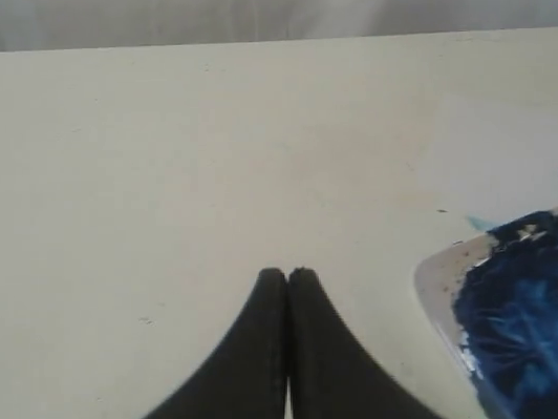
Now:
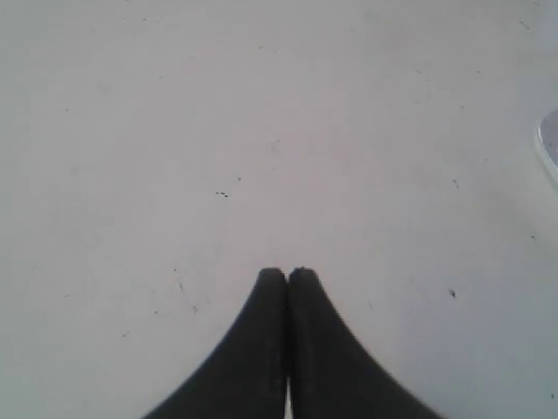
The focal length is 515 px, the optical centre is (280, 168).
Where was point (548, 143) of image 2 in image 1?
[421, 287]
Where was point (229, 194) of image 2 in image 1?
[154, 325]
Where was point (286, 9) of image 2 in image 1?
[214, 133]
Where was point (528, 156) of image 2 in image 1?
[407, 294]
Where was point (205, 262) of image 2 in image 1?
[128, 396]
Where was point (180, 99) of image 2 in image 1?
[113, 221]
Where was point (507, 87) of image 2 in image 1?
[394, 226]
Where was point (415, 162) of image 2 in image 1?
hidden
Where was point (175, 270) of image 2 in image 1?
[100, 405]
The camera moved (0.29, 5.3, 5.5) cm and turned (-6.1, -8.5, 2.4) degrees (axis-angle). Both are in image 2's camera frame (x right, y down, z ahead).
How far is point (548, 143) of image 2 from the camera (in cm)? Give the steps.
Same point in image 1: (421, 287)
Lens distortion: small
Without the rotation = (421, 287) rotated by (6.1, 8.5, -2.4) degrees = (508, 227)
Parallax in y = 227 - 143 = 84 px
Pixels from centre = 227 - 168 = 59 px
Depth = (focal length * move down - pixels from centre * move ahead) / parallax = (515 * 5.3 - 59 * 5.5) / 84 = (2729.5 - 324.5) / 84 = 2405 / 84 = 28.6 cm
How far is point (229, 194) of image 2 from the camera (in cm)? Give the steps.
Same point in image 1: (154, 325)
Lens distortion: small
Without the rotation = (154, 325) rotated by (6.1, 8.5, -2.4) degrees = (240, 267)
Parallax in y = 267 - 194 = 73 px
Pixels from centre = 267 - 168 = 99 px
Depth = (focal length * move down - pixels from centre * move ahead) / parallax = (515 * 5.3 - 99 * 5.5) / 73 = (2729.5 - 544.5) / 73 = 2185 / 73 = 29.9 cm
